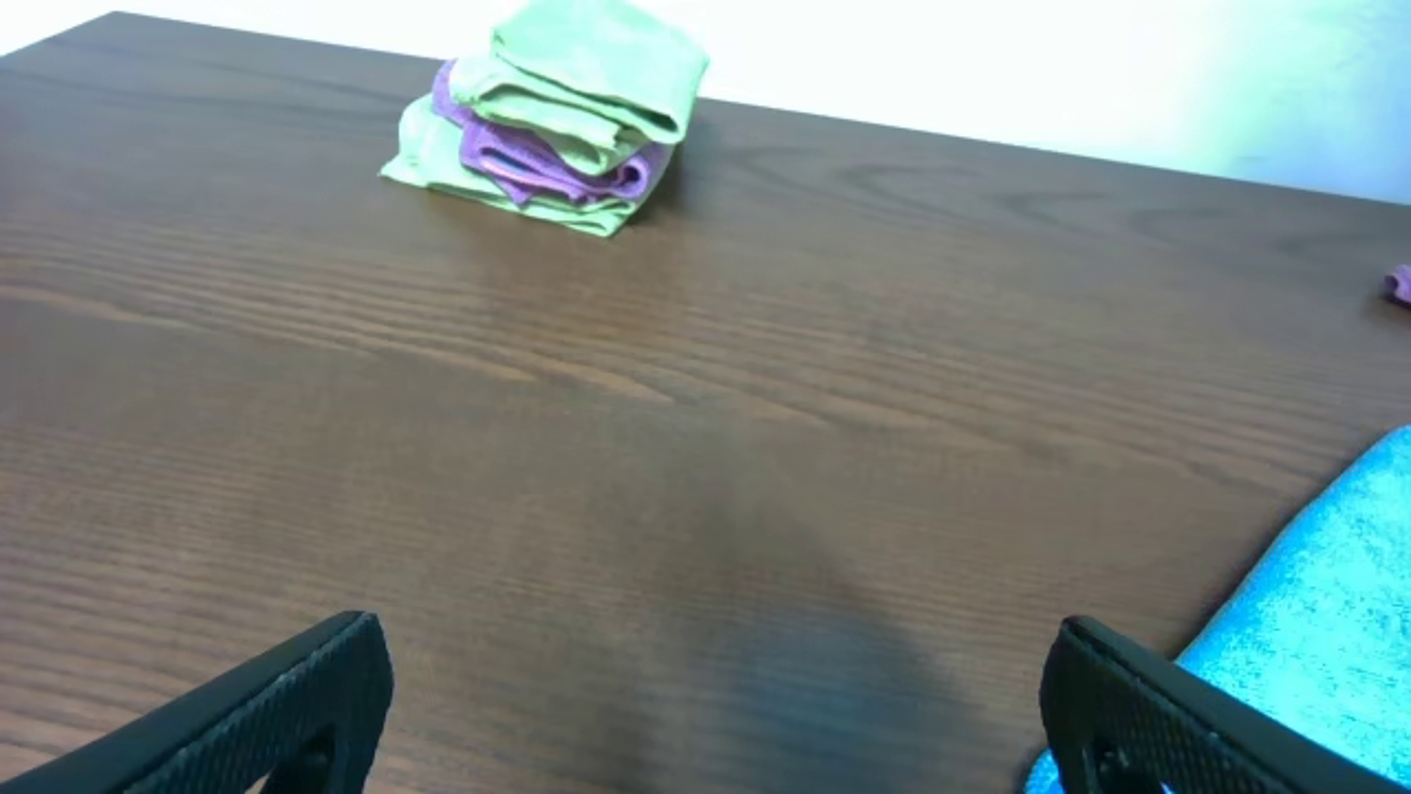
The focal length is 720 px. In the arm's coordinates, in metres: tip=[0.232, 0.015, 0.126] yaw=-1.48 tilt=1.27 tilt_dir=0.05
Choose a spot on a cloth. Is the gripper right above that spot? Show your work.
Cloth: pixel (1301, 649)
Going straight down, the gripper lands: below the image
Error right in the image ≈ 0.222 m
Error up in the image ≈ 0.074 m
Image right, in the arm's axes = (cos(yaw), sin(yaw)) = (cos(-1.48), sin(-1.48)) = (0.091, -0.996)
Image up, in the arm's axes = (-sin(yaw), cos(yaw)) = (0.996, 0.091)
Move = error right × image right + error up × image up = 0.222 × (0.091, -0.996) + 0.074 × (0.996, 0.091) = (0.094, -0.214) m
New position = tip + move = (0.232, 0.015) + (0.094, -0.214) = (0.326, -0.199) m
Distance to move = √(0.094² + (-0.214)²) = 0.234 m
Lined up (within 0.02 m)? 0.234 ≥ 0.02, so no
